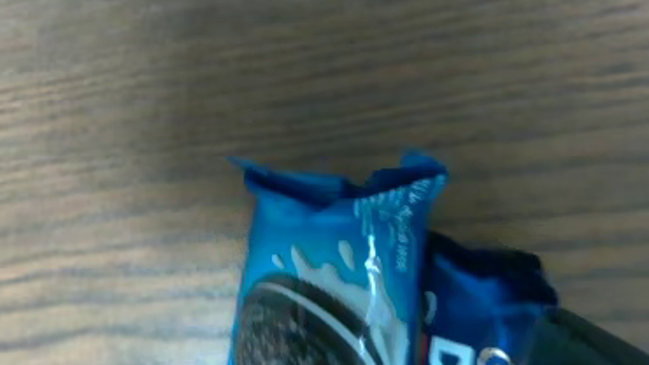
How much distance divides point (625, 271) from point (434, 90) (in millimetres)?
71

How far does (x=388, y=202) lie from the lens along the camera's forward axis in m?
0.132

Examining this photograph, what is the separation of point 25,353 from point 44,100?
0.082m

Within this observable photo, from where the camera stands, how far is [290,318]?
5.10 inches

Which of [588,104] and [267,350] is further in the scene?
[588,104]

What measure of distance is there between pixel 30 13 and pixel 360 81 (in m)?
0.115

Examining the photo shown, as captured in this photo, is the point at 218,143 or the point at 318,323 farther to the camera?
the point at 218,143

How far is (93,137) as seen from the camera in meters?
0.178

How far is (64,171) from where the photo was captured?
17.8cm

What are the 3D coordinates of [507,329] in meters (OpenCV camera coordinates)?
(0.043, 0.034, 0.144)

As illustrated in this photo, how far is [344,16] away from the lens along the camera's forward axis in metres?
0.174

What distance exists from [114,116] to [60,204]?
0.110 ft

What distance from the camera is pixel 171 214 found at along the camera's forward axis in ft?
0.574

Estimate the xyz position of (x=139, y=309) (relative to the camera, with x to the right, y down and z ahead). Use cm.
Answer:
(-5.8, 3.9, 17.4)

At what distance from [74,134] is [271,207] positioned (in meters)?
0.082

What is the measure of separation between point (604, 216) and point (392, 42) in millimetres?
76

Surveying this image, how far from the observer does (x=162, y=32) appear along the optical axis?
178mm

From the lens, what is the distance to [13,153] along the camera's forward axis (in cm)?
17.9

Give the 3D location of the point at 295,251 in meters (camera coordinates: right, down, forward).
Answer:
(-0.007, 0.015, 0.131)

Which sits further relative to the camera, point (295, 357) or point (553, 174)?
point (553, 174)

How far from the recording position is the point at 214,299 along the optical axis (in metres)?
0.173
